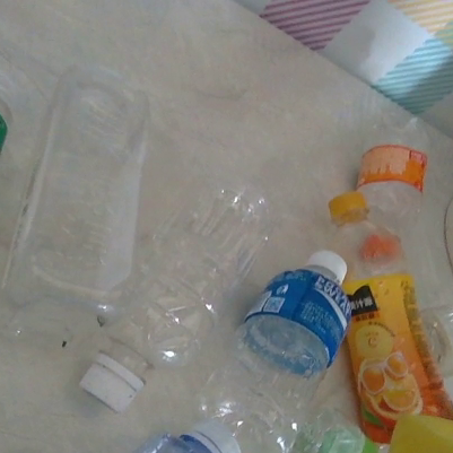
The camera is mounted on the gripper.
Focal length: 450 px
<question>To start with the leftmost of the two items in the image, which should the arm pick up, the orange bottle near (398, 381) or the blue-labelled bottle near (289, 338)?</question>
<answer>The blue-labelled bottle.</answer>
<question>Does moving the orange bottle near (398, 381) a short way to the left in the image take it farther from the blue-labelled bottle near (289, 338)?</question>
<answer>No.</answer>
